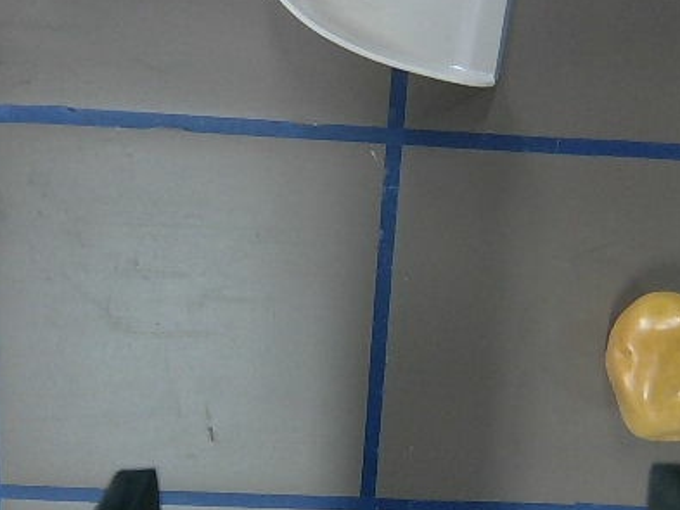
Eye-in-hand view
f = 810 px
The camera's distance to the point at (0, 306) comes out to 489 millimeters.
From the viewpoint of this photo, the point at (11, 267) is 486 millimeters away.
The point at (667, 509) is at a depth of 132 millimeters.
The Euclidean distance from the point at (0, 306) to the point at (663, 376) measures 394 millimeters.
The point at (355, 280) has a depth from the camera of 495 millimeters.
The point at (570, 75) is at a depth of 480 millimeters.
